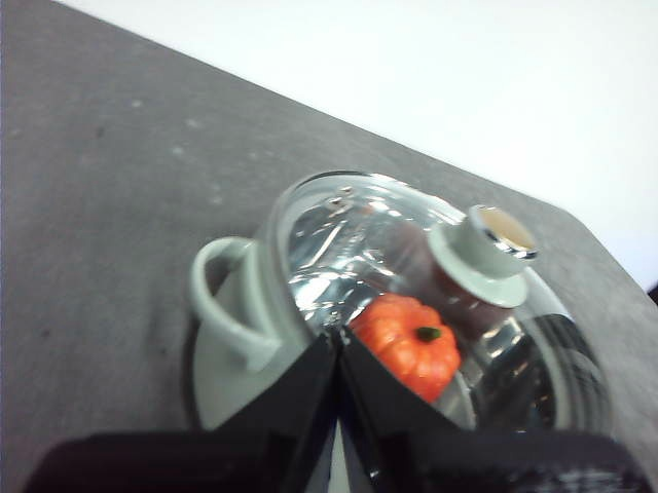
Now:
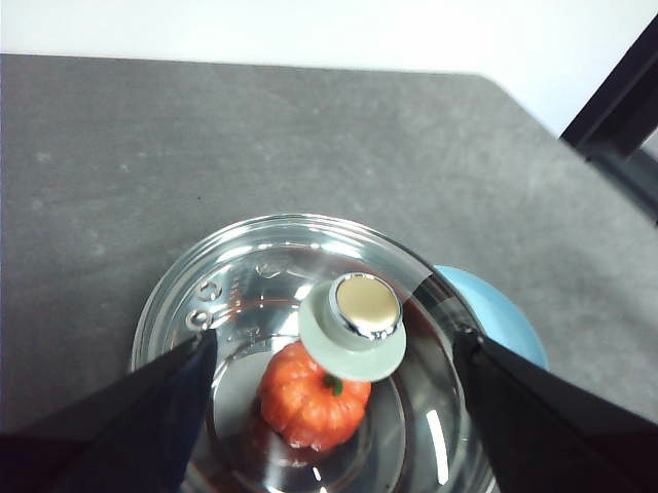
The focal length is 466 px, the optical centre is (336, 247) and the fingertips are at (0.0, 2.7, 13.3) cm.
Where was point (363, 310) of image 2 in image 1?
[503, 230]
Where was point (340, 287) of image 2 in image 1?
[481, 210]
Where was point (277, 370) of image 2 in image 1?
[373, 308]
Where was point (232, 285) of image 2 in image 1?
[348, 235]
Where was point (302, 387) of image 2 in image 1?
[397, 326]
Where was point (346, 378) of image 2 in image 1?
[468, 293]
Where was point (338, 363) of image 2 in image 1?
[464, 276]
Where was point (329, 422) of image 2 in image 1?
[416, 368]
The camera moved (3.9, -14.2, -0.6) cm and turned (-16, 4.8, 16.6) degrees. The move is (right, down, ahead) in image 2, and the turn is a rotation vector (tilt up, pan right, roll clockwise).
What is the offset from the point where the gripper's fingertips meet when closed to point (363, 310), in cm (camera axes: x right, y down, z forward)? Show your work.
In image 1: (503, 230)
Lens distortion: small
Corrected for the turn = (503, 230) rotated by (16, -4.8, -16.6) degrees = (438, 54)
Disparity in y = 54 − 310 = -256 px
Pixels from centre = 54 − 247 = -193 px
Depth = (focal length × move down − pixels from centre × move ahead) / disparity = (466 × (-14.2) − (-193) × (-0.6)) / (-256) = (-6617.2 − 115.8) / (-256) = -6733 / (-256) = 26.3 cm
Right of the camera = (x − centre x) × depth / focal length = (363 − 336) × 26.3 / 466 = 1.5 cm
Down from the camera = (y − centre y) × depth / focal length = (310 − 247) × 26.3 / 466 = 3.6 cm
Offset = (right, down, depth) − fingertips = (1.5, 3.6, 26.3) − (0.0, 2.7, 13.3) = (1.5, 0.9, 13.0) cm
Between the fingers? no
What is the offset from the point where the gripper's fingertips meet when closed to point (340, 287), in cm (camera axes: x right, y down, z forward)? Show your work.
In image 1: (481, 210)
Lens distortion: small
Corrected for the turn = (481, 210) rotated by (16, -4.8, -16.6) degrees = (412, 39)
Disparity in y = 39 − 287 = -248 px
Pixels from centre = 39 − 247 = -208 px
Depth = (focal length × move down − pixels from centre × move ahead) / disparity = (466 × (-14.2) − (-208) × (-0.6)) / (-248) = (-6617.2 − 124.8) / (-248) = -6742 / (-248) = 27.2 cm
Right of the camera = (x − centre x) × depth / focal length = (340 − 336) × 27.2 / 466 = 0.2 cm
Down from the camera = (y − centre y) × depth / focal length = (287 − 247) × 27.2 / 466 = 2.3 cm
Offset = (right, down, depth) − fingertips = (0.2, 2.3, 27.2) − (0.0, 2.7, 13.3) = (0.2, -0.4, 13.9) cm
Between the fingers? no
